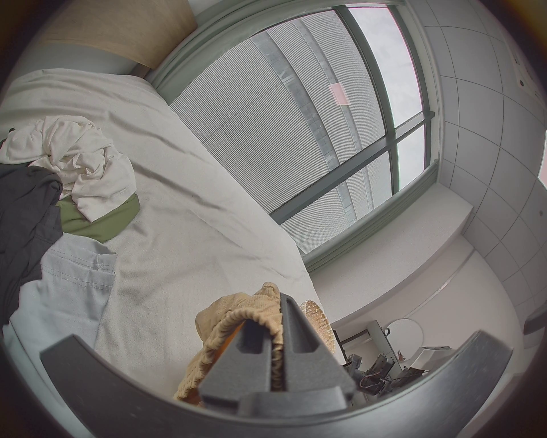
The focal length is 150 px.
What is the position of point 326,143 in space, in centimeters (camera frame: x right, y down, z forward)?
(50.3, -70.8, 125.0)

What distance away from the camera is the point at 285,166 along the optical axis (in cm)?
130.5

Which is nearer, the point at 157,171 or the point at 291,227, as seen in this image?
the point at 157,171

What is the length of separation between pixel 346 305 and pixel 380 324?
2.896 ft

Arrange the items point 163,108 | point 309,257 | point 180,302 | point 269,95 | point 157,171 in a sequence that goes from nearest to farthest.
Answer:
point 180,302 → point 157,171 → point 163,108 → point 269,95 → point 309,257

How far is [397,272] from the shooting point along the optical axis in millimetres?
1458

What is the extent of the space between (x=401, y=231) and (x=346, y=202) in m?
1.042

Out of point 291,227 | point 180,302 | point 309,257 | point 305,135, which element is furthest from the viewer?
point 309,257

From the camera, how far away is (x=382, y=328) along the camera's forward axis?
1.587 metres

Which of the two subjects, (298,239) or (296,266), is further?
(298,239)

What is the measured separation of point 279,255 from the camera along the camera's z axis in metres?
0.931

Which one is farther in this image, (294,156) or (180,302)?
(294,156)

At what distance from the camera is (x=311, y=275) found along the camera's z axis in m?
2.062

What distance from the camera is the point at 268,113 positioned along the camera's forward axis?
0.989m

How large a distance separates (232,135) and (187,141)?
454mm

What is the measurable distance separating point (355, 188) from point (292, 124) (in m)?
0.988

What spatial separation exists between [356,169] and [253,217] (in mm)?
1150

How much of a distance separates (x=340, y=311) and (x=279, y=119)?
219.8 centimetres

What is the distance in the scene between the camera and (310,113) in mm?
1051

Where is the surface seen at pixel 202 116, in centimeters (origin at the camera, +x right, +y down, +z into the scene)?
(-50.9, -74.0, 87.2)

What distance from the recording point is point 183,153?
563 millimetres

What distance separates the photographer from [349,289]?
1685 mm

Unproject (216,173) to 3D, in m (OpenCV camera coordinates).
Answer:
(-0.318, -0.255, 0.772)
